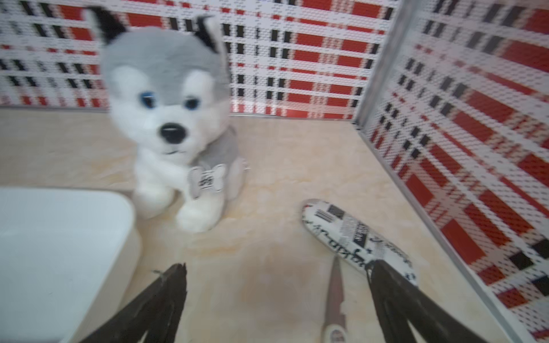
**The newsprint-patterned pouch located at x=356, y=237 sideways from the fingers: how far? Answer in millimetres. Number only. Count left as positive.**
-103

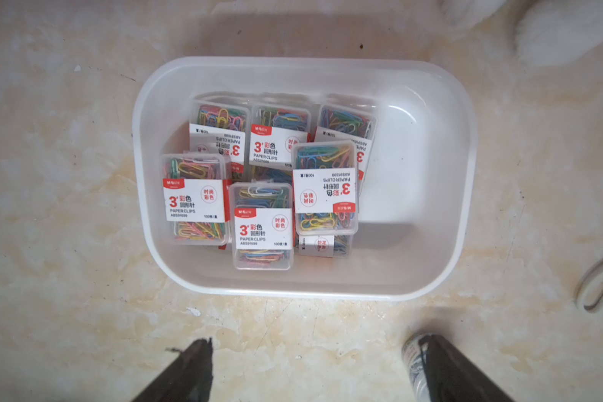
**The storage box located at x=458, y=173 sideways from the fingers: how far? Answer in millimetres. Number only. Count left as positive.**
-108

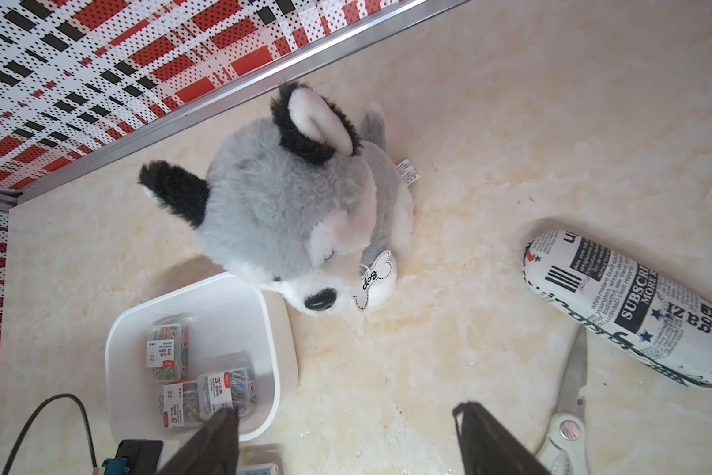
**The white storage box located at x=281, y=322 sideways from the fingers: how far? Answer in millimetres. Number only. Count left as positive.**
77

